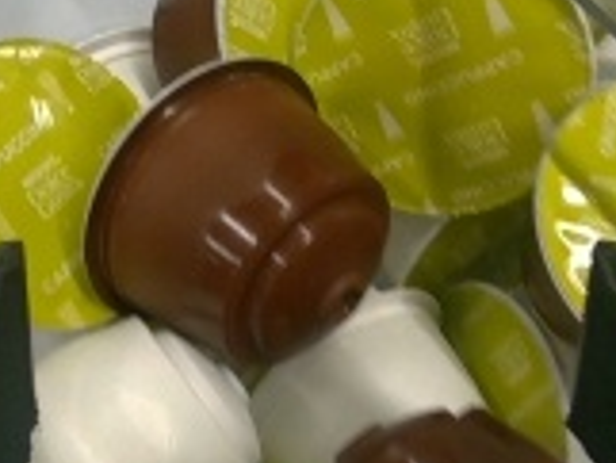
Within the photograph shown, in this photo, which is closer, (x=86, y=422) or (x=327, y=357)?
(x=86, y=422)

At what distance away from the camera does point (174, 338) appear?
0.131 meters

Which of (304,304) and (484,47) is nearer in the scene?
(304,304)

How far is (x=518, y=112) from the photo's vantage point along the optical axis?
15.2 cm

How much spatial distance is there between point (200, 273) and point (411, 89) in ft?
0.185

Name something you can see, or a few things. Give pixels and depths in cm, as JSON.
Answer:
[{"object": "coffee capsules", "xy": [246, 216], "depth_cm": 12.4}]

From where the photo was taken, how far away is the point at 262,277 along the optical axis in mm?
124

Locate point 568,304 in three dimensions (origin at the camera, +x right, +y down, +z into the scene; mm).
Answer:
(40, 11, 134)

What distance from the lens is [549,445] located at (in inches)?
6.14

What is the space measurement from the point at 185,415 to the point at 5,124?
0.190 feet

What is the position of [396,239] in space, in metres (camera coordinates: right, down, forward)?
(0.017, 0.002, 0.170)

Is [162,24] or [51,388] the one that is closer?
[51,388]

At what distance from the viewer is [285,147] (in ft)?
0.423

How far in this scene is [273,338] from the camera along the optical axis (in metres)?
0.130

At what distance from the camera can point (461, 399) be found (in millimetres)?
152

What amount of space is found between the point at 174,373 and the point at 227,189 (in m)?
0.029

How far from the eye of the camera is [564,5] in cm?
14.3

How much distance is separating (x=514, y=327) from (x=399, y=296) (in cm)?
2.2
